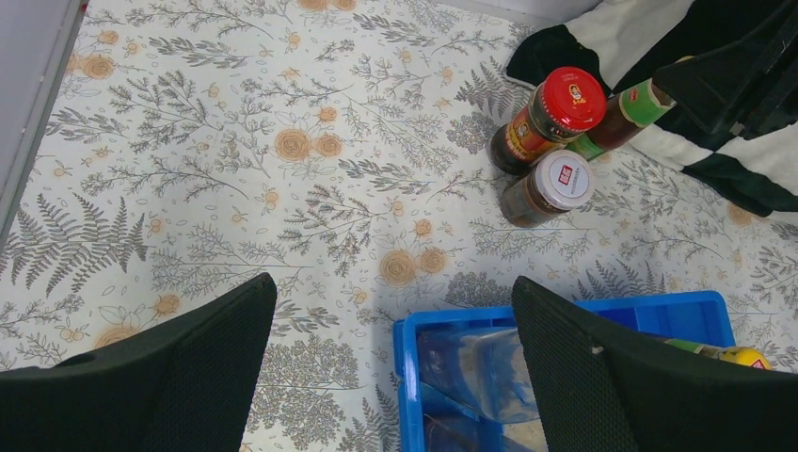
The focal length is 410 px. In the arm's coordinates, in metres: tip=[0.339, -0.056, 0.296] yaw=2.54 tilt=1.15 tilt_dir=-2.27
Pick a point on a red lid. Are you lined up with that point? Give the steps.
Red lid: pixel (574, 101)
Where the gripper would land if lowered straight down: (341, 319)
Error right in the image ≈ 0.199 m
Error up in the image ≈ 0.196 m
Image right, in the arm's axes = (cos(yaw), sin(yaw)) = (cos(2.54), sin(2.54)) = (-0.824, 0.566)
Image up, in the arm's axes = (-sin(yaw), cos(yaw)) = (-0.566, -0.824)
Move = error right · image right + error up · image up = 0.199 · (-0.824, 0.566) + 0.196 · (-0.566, -0.824) = (-0.275, -0.049) m
Goal = tip + move = (0.339, -0.056) + (-0.275, -0.049) = (0.064, -0.105) m
Distance to move = √((-0.275)² + (-0.049)²) = 0.279 m
Lined up (within 0.02 m)? 0.279 ≥ 0.02, so no
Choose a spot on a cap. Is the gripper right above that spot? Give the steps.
Cap: pixel (564, 173)
Where the gripper would land if lowered straight down: (341, 319)
Error right in the image ≈ 0.209 m
Error up in the image ≈ 0.141 m
Image right, in the arm's axes = (cos(yaw), sin(yaw)) = (cos(2.54), sin(2.54)) = (-0.824, 0.566)
Image up, in the arm's axes = (-sin(yaw), cos(yaw)) = (-0.566, -0.824)
Move = error right · image right + error up · image up = 0.209 · (-0.824, 0.566) + 0.141 · (-0.566, -0.824) = (-0.252, 0.002) m
Goal = tip + move = (0.339, -0.056) + (-0.252, 0.002) = (0.087, -0.054) m
Distance to move = √((-0.252)² + 0.002²) = 0.252 m
Lined up (within 0.02 m)? 0.252 ≥ 0.02, so no
